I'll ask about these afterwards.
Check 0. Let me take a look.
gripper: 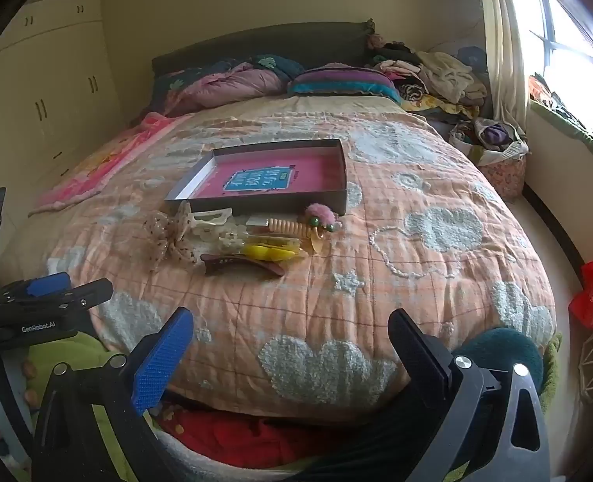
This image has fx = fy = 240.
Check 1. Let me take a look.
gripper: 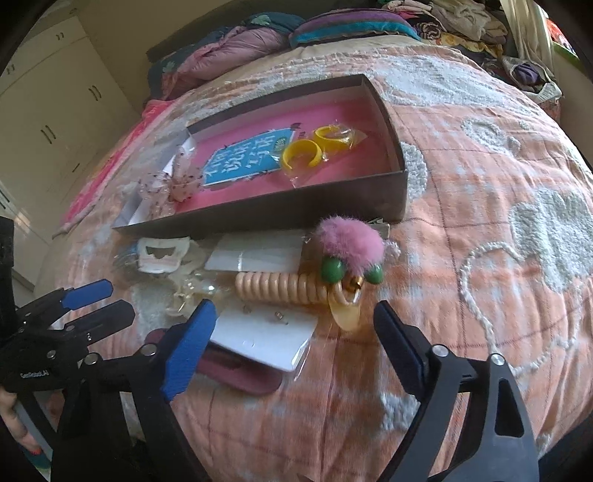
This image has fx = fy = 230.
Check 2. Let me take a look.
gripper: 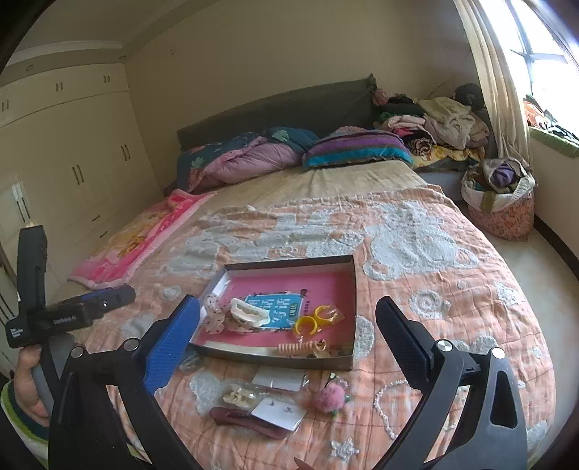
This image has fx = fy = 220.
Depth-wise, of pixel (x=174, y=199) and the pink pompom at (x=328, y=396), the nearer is the pink pompom at (x=328, y=396).
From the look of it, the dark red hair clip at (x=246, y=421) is 208 millimeters from the camera.
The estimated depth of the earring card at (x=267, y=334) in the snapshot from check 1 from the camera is 123 millimeters.
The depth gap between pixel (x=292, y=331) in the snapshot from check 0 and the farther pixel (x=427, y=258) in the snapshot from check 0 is 38 millimeters.
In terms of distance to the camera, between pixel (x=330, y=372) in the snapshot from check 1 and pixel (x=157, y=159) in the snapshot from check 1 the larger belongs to pixel (x=157, y=159) in the snapshot from check 1.
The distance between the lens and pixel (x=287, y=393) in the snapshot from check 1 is 109 millimeters.
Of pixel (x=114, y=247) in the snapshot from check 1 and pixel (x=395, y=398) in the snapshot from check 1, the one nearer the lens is pixel (x=395, y=398) in the snapshot from check 1.
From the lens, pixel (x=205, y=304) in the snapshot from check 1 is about 99 millimeters away.
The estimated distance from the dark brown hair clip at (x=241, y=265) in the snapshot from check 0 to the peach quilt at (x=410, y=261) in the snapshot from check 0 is 213 millimeters.
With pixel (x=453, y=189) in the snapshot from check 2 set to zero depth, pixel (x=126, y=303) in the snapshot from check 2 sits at -1085 millimeters.
